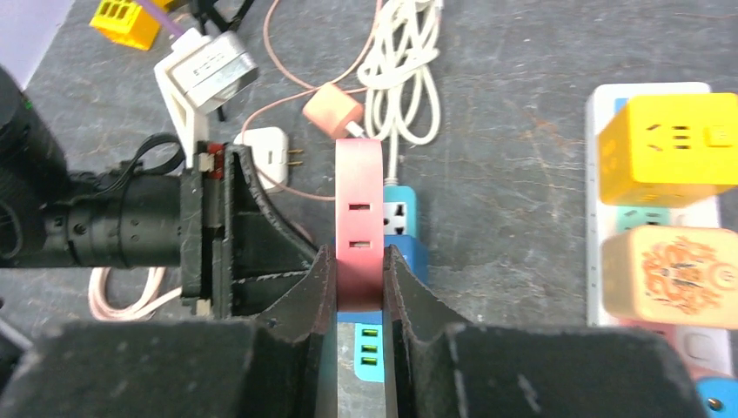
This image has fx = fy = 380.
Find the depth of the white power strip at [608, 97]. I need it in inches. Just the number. 11.9
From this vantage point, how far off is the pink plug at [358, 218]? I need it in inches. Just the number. 5.0
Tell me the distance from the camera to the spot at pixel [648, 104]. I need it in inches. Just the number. 9.3
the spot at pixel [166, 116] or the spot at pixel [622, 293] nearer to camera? spot at pixel [622, 293]
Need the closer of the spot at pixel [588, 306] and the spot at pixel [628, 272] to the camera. spot at pixel [628, 272]
